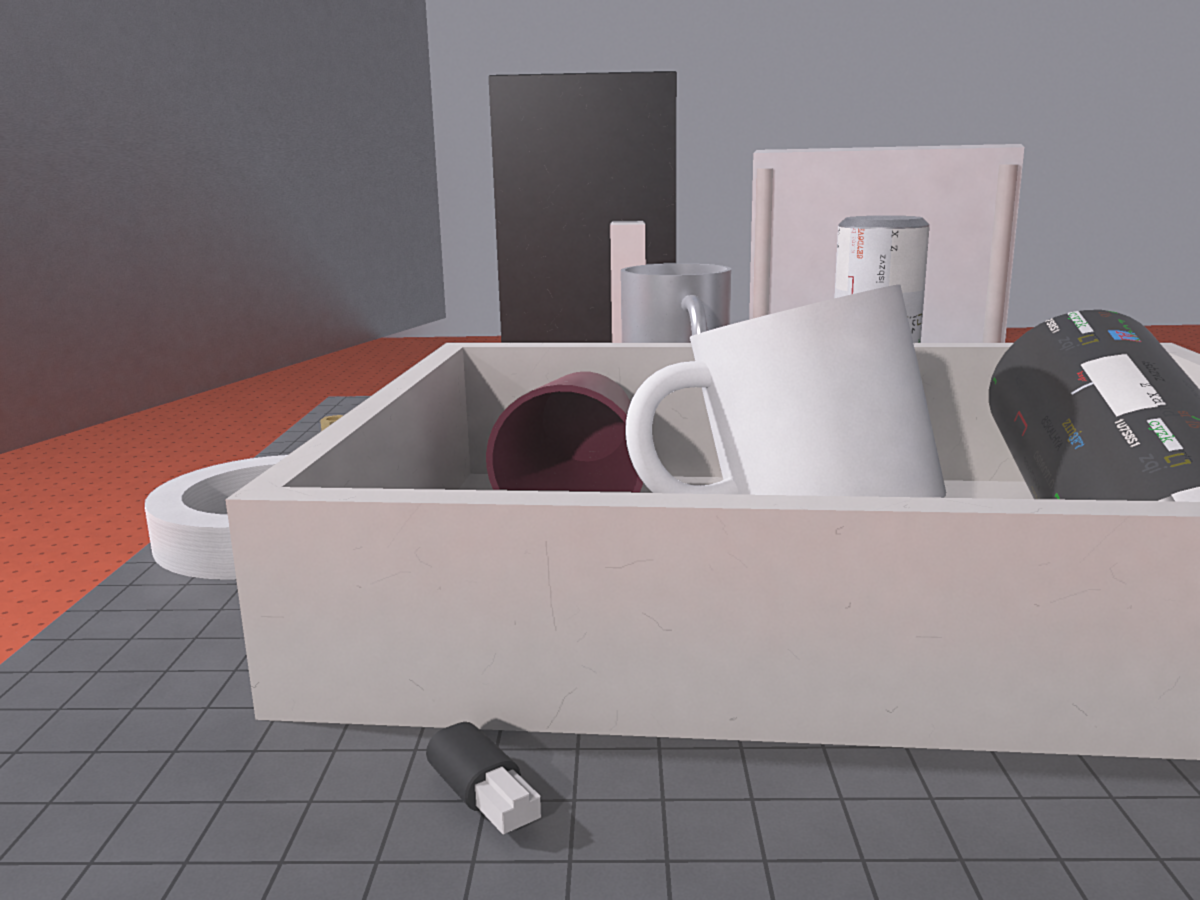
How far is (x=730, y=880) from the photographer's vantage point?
0.785 feet

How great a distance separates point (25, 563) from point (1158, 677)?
2392 millimetres

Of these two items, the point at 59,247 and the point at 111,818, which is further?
the point at 59,247

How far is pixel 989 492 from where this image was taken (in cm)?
50.0

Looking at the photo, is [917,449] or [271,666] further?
[917,449]

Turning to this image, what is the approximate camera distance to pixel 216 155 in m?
3.770

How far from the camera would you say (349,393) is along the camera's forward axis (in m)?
3.738

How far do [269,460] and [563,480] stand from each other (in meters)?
0.154

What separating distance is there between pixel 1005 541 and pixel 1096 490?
75 mm

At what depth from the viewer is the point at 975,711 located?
286mm

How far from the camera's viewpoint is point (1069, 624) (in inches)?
10.83

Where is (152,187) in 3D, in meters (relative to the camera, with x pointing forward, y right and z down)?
(3.492, -1.605, -0.941)

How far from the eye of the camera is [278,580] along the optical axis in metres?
0.298

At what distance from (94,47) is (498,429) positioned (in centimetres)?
348.0

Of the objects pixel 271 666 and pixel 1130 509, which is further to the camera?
pixel 271 666

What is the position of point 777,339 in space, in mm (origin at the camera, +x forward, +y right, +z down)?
(347, 63, -39)

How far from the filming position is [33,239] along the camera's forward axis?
10.067ft
